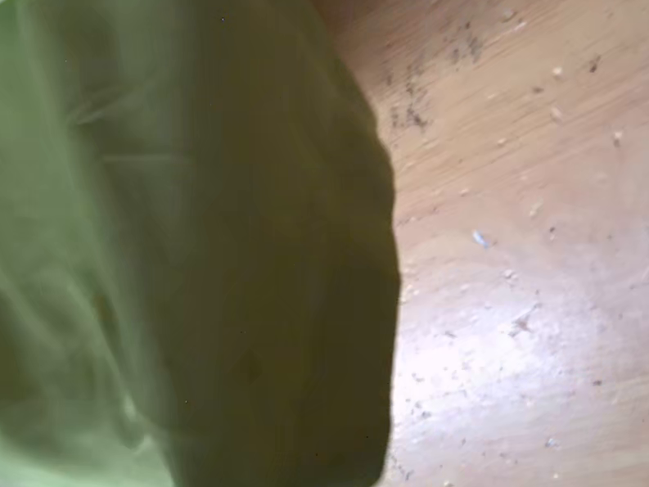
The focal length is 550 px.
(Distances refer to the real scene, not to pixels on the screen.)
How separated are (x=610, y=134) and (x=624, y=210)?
0.075 feet

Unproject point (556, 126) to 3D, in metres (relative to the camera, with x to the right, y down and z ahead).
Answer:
(0.069, -0.035, 0.188)

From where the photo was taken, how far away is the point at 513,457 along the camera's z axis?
0.230m

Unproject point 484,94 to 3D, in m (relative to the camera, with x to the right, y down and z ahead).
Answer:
(0.049, -0.046, 0.189)

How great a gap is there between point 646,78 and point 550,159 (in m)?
0.032

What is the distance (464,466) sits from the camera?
0.776 feet

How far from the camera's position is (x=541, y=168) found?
0.193m

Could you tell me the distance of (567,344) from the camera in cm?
21.0

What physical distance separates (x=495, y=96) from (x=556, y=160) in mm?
27

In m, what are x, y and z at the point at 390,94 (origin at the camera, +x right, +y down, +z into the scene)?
(0.021, -0.049, 0.195)

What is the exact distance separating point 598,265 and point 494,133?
0.051 meters

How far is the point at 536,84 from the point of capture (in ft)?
0.607

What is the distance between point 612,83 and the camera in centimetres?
18.1

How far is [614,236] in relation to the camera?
19.5 centimetres

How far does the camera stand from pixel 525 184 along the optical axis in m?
0.196

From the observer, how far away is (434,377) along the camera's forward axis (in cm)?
22.7
